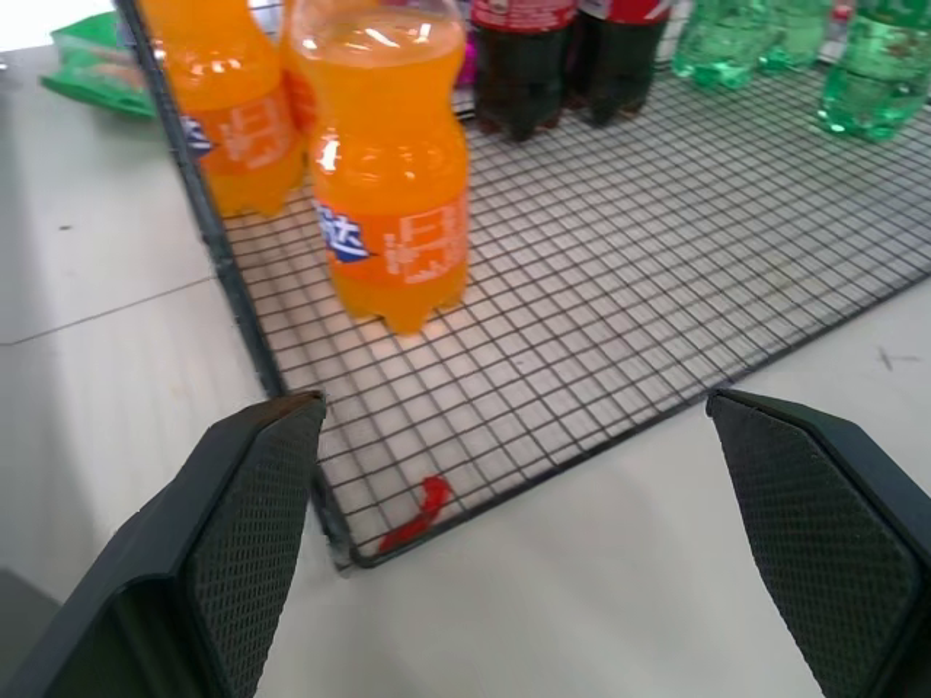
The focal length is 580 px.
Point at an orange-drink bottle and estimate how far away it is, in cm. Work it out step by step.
Location: (389, 151)
Endpoints: (310, 167), (467, 163)
Span in pixels = sqrt((467 - 310)^2 + (167 - 163)^2) = 157 px
Actual span ≈ 5.7 cm
Distance = focal length * actual span / span in pixels = 580 * 5.7 / 157 = 21.1 cm
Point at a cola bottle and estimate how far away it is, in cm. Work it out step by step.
Location: (521, 35)
Endpoints: (476, 70), (562, 70)
Span in pixels = 562 - 476 = 86 px
Actual span ≈ 5.0 cm
Distance = focal length * actual span / span in pixels = 580 * 5.0 / 86 = 33.7 cm
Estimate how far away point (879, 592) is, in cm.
6.2
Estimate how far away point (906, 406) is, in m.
0.229
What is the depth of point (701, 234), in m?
0.305
